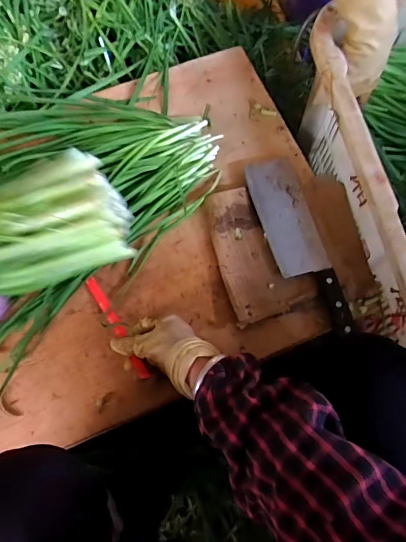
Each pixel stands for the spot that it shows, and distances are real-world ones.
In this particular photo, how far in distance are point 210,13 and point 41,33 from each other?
1.032 ft

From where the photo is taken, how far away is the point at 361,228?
0.544 metres

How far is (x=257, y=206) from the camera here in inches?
21.35

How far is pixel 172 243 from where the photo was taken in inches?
21.35

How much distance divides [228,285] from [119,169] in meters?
0.200

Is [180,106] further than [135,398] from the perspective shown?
Yes

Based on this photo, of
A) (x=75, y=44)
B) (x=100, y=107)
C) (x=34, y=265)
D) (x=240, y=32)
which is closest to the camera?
(x=34, y=265)

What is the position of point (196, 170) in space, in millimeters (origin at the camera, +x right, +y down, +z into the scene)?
(-8, -138, 552)

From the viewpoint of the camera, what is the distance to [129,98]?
60.2 centimetres

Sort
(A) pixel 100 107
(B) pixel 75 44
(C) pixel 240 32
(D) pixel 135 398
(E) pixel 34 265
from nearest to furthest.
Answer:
(E) pixel 34 265
(D) pixel 135 398
(A) pixel 100 107
(B) pixel 75 44
(C) pixel 240 32

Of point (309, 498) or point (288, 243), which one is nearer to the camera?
point (309, 498)

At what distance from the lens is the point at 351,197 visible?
1.804 feet

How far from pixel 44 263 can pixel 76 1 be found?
58.1 centimetres

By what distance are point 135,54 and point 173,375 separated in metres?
0.533

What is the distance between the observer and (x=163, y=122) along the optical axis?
56.6 cm

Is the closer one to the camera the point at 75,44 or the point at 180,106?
the point at 180,106

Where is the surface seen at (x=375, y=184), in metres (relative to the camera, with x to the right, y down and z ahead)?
(0.197, -0.099, 0.459)

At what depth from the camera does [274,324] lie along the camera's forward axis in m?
0.516

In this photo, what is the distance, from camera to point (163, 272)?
0.531 metres

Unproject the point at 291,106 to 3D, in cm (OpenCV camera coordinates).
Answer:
(18.0, -33.4, 81.8)

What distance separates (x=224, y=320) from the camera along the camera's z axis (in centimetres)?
52.2

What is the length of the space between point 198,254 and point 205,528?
43.8 cm

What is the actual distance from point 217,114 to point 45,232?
42.9cm
